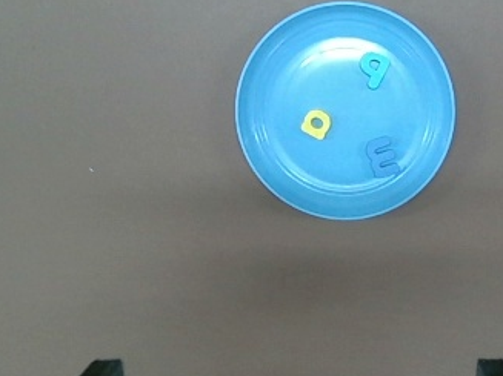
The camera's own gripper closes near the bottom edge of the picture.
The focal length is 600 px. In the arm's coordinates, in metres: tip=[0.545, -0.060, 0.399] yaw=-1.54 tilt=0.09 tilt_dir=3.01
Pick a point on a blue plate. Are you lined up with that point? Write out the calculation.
Blue plate: pixel (343, 94)
Where the gripper would land: (335, 138)
Error right in the picture ≈ 0.009 m
Error up in the picture ≈ 0.041 m
Picture right, in the arm's axes = (cos(yaw), sin(yaw)) = (cos(-1.54), sin(-1.54)) = (0.031, -1.000)
Picture up, in the arm's axes = (-sin(yaw), cos(yaw)) = (1.000, 0.031)
Move = error right × picture right + error up × picture up = 0.009 × (0.031, -1.000) + 0.041 × (1.000, 0.031) = (0.041, -0.008) m
Target = tip + move = (0.545, -0.060) + (0.041, -0.008) = (0.586, -0.068) m
Length of the move = √(0.041² + (-0.008)²) = 0.042 m
Lined up (within 0.02 m)? 0.042 ≥ 0.02, so no
